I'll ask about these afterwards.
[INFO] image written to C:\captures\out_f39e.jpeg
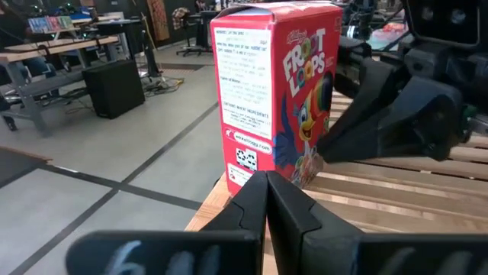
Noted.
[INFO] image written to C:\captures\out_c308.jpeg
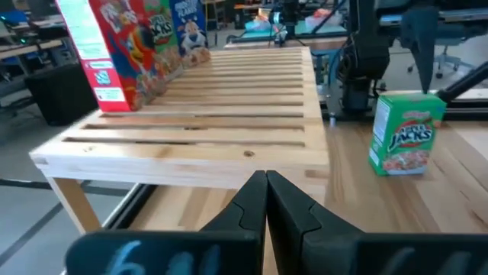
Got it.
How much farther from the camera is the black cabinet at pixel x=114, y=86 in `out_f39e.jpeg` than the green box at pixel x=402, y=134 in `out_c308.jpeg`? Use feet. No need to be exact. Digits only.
8
